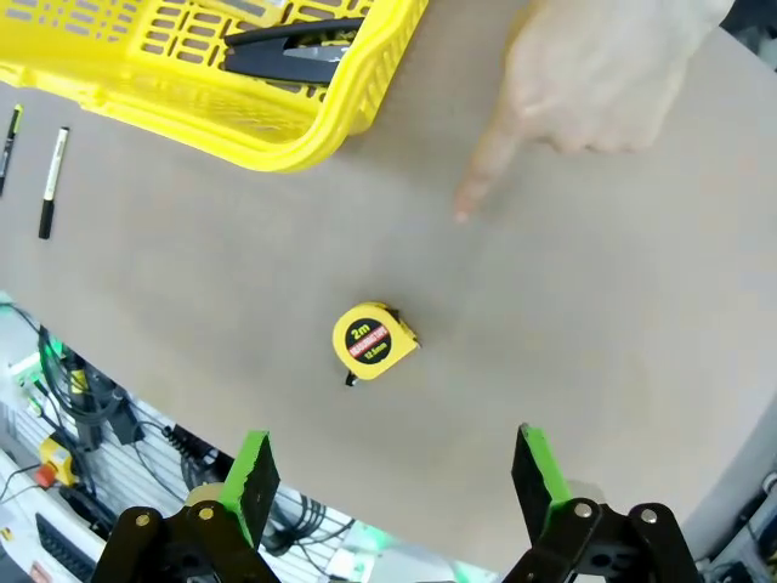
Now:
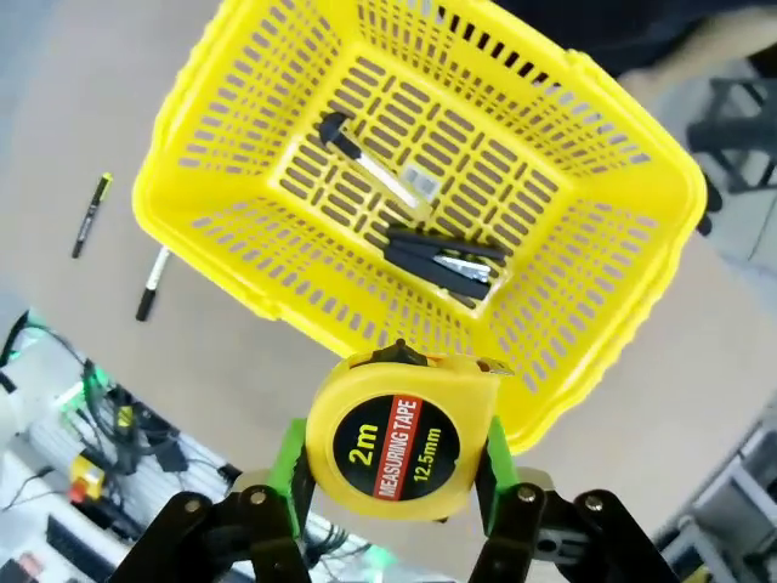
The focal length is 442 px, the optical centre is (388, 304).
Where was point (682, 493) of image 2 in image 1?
[762, 389]
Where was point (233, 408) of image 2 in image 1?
[126, 320]
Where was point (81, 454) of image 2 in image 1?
[51, 437]
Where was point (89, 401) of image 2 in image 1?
[46, 372]
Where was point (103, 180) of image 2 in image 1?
[15, 112]
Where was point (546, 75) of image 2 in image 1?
out of view
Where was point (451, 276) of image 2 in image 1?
[306, 66]
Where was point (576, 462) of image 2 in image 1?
[581, 340]
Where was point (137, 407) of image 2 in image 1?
[87, 369]
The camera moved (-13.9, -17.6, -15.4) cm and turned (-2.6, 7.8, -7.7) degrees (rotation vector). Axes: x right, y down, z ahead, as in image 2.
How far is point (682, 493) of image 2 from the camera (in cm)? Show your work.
Same point in image 1: (762, 389)
Lens distortion: too large to triangulate
Depth by eye ≈ 53.4 cm
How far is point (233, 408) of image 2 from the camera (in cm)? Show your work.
Same point in image 1: (126, 320)
Lens distortion: too large to triangulate
Depth by eye ≈ 53.3 cm
